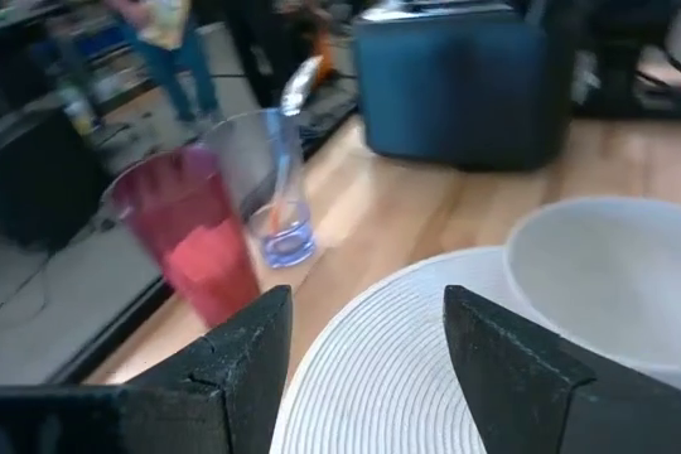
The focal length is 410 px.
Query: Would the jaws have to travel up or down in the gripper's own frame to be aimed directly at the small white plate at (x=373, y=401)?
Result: Down
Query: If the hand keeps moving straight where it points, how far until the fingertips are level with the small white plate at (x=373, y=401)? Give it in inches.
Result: 5.6 in
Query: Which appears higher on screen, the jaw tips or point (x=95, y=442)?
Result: The jaw tips
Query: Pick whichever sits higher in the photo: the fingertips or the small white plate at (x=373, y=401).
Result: The fingertips
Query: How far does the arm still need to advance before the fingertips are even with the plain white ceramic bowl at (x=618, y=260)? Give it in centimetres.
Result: 19.0 cm
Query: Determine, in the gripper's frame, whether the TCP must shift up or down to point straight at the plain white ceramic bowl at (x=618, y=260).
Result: Down
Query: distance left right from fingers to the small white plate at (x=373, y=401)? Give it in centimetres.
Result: Right: 2.1 cm
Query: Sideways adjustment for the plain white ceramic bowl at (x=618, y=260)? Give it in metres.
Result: Right: 0.211 m
